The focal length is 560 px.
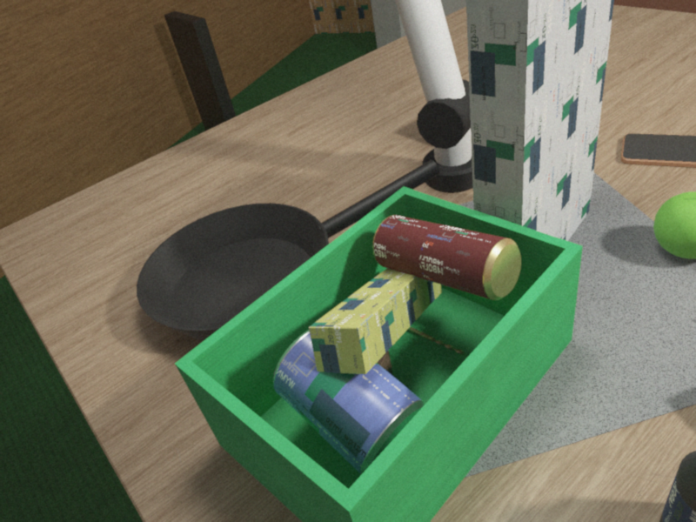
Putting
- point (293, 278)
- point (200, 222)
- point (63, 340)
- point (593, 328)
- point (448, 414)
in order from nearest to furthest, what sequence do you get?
1. point (448, 414)
2. point (293, 278)
3. point (593, 328)
4. point (63, 340)
5. point (200, 222)

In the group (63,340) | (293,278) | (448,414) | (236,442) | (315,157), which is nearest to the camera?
(448,414)

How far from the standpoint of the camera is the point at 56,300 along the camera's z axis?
0.77 metres

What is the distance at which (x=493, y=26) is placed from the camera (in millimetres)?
441

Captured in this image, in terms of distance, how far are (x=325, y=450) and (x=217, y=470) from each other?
0.338 ft

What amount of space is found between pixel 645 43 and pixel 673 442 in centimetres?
88.6

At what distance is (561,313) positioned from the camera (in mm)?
511

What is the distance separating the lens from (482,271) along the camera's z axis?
0.46 meters

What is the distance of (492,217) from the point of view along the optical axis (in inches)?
21.34

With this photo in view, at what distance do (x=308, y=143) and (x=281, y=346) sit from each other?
21.34 inches

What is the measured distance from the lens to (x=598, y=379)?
524mm

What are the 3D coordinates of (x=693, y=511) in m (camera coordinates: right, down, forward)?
(0.222, 0.161, 0.363)

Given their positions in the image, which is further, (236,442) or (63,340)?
(63,340)

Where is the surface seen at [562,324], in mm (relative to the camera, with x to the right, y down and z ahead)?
(199, 59, 524)

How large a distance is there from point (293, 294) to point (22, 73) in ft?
8.08

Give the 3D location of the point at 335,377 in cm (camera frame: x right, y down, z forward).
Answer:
(-1.0, 9.0, 44.0)

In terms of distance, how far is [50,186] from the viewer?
102.98 inches

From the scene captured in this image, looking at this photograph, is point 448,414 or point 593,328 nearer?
point 448,414

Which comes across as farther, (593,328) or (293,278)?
(593,328)

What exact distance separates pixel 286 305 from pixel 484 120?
0.800 feet

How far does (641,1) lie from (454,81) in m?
1.48

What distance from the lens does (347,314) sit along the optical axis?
0.45 metres

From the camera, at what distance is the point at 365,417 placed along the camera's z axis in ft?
1.38
